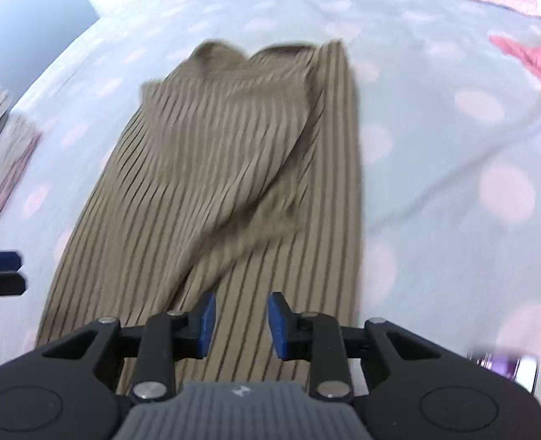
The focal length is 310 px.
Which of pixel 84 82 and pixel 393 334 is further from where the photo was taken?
pixel 84 82

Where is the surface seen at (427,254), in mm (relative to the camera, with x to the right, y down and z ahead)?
(134, 28, 242)

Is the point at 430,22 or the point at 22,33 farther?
the point at 22,33

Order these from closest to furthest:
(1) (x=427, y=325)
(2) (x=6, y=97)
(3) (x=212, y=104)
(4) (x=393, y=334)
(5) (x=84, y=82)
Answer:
(4) (x=393, y=334) < (1) (x=427, y=325) < (3) (x=212, y=104) < (2) (x=6, y=97) < (5) (x=84, y=82)

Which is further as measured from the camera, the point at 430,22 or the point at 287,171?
the point at 430,22

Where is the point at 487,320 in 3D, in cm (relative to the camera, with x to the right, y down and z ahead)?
(17.7, 7.8, 19.9)

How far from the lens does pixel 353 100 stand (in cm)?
33.7

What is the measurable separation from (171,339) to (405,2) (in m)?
0.754

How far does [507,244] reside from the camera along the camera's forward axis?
224mm

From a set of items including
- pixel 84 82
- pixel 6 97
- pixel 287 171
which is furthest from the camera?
pixel 84 82

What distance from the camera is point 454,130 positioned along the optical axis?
0.304 metres

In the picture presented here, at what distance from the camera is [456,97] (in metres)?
0.332

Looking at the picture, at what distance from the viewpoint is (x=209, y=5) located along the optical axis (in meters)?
0.750

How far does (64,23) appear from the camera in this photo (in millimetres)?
1649

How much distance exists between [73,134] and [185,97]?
0.278m

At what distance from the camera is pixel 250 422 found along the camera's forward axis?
1.84 inches

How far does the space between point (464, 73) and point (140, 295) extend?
0.502 meters

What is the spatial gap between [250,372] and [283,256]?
97 millimetres

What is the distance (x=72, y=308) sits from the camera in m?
0.278

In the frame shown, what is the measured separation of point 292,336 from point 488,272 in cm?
22.1

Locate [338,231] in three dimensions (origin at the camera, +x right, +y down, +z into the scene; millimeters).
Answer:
(56, 9, 255)

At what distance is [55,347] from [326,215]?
0.763ft

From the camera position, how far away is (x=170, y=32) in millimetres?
683
